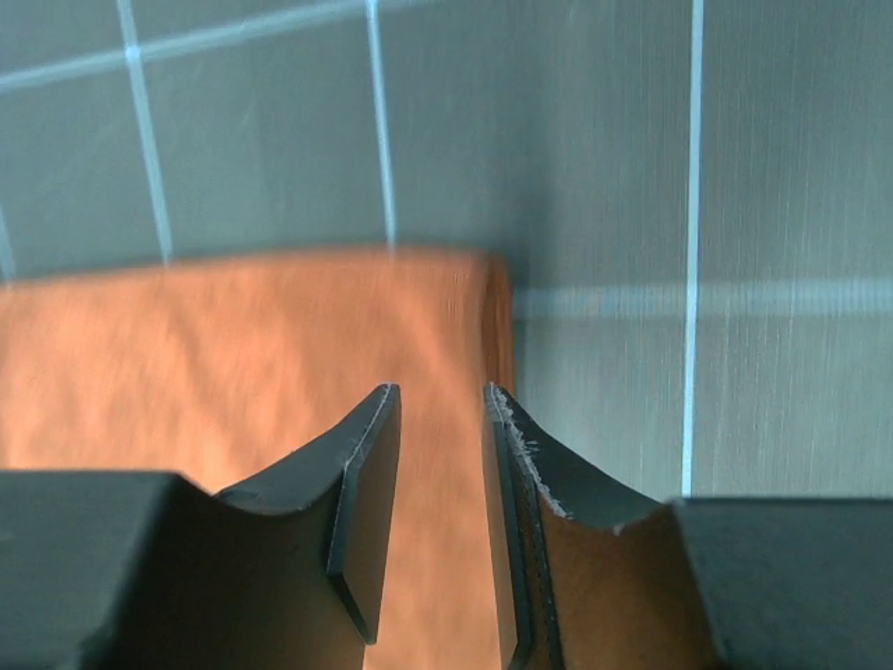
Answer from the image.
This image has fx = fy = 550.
Measure how far the rust brown towel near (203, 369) is from the gripper's fingertips.
A: 8 centimeters B: 3 centimeters C: 15 centimeters D: 5 centimeters
=> C
